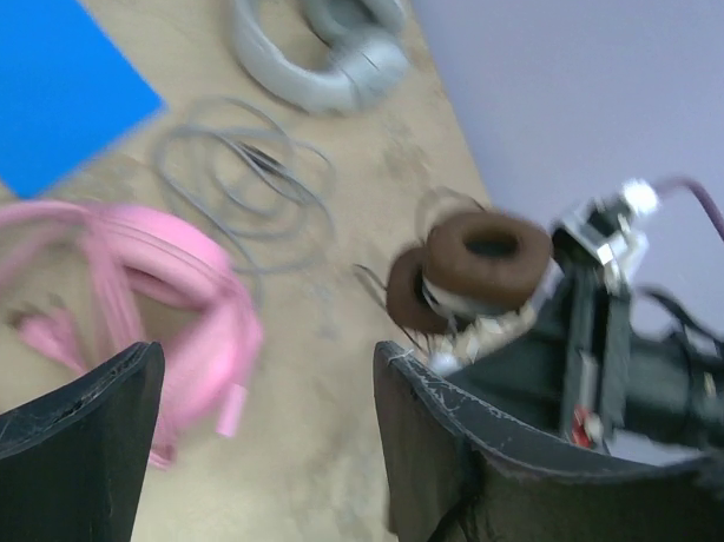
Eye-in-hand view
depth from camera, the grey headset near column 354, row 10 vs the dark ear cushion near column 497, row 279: farther
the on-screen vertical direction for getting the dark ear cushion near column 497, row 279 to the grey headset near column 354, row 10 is up
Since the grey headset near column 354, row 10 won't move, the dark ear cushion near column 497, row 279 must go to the left in the image to meet it.
